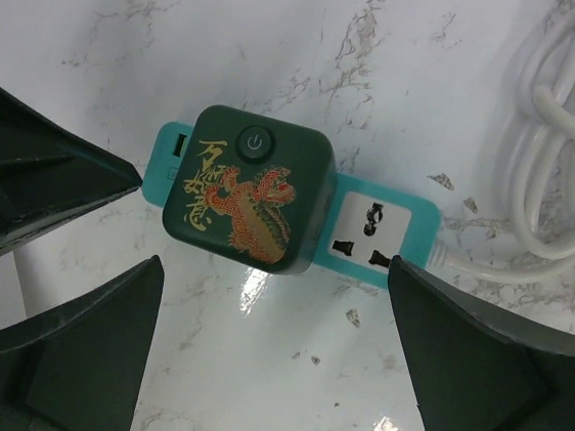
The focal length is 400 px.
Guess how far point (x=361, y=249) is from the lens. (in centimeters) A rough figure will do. Roughly 20 centimeters.
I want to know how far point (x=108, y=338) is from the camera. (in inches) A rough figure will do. Roughly 4 inches.
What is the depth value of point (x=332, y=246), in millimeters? Roughly 203 millimeters.
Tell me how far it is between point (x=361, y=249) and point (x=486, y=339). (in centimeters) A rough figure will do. Roughly 12 centimeters.
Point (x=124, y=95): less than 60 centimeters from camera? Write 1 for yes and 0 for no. 1
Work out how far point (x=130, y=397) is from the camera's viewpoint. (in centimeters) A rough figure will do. Roughly 12 centimeters.
